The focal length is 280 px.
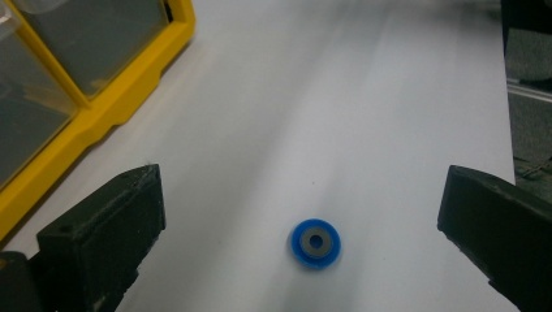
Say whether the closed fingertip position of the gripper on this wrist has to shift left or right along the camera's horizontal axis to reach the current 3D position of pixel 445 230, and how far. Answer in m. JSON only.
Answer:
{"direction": "right", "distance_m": 0.044}

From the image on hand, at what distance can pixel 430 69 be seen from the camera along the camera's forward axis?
0.865 feet

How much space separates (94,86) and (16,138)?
60 mm

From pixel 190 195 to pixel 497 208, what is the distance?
168 millimetres

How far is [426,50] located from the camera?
0.28m

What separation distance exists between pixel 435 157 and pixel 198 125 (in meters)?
0.18

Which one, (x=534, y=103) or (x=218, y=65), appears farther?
(x=534, y=103)

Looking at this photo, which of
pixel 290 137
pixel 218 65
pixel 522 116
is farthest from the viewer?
pixel 522 116

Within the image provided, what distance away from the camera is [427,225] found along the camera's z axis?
0.593 feet

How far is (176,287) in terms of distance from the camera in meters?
0.16

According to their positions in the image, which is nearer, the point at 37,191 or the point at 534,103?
the point at 37,191

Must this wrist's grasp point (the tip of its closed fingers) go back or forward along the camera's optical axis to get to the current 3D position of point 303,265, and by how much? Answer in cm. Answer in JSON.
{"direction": "forward", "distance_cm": 5.4}

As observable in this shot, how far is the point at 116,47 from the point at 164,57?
4.3 centimetres

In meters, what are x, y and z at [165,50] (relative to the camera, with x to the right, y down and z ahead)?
(-0.098, -0.095, 0.251)

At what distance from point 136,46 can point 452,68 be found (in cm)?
28.4

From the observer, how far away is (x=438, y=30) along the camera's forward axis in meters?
0.30

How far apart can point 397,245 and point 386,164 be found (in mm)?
59

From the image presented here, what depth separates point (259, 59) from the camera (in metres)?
0.28

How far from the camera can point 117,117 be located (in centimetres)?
22.0

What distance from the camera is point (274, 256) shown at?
0.559ft

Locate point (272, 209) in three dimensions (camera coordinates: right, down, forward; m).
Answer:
(-0.002, 0.036, 0.187)

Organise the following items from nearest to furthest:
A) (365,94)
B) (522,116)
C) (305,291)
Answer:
1. (305,291)
2. (365,94)
3. (522,116)

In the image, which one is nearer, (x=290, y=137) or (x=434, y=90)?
(x=290, y=137)

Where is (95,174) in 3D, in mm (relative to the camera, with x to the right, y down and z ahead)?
(-131, 14, 203)

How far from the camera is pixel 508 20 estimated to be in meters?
0.32

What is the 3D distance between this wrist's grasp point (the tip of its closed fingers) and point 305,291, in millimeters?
84

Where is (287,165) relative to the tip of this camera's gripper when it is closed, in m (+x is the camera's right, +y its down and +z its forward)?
(-0.002, 0.000, 0.093)
